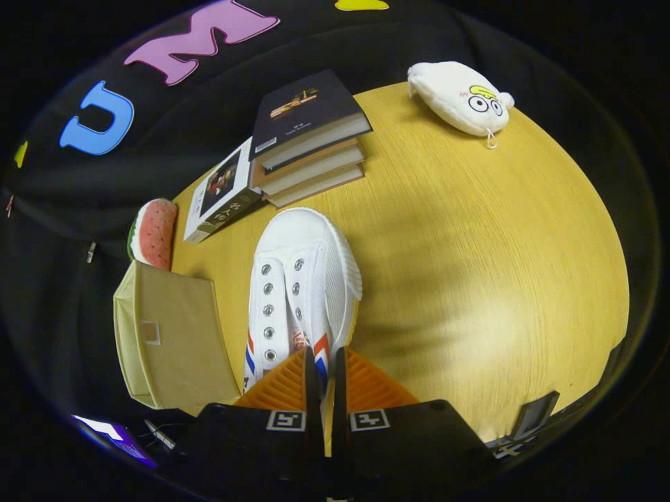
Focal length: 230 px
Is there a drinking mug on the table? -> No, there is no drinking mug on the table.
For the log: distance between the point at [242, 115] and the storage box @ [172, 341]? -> About 71 cm.
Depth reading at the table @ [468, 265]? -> About 24 cm.
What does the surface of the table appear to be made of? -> The surface of the table appears to be made of wood or a wood-effect laminate.
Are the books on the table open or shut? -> The books on the table are shut.
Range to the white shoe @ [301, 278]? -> About 15 cm.
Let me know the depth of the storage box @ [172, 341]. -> About 27 cm.
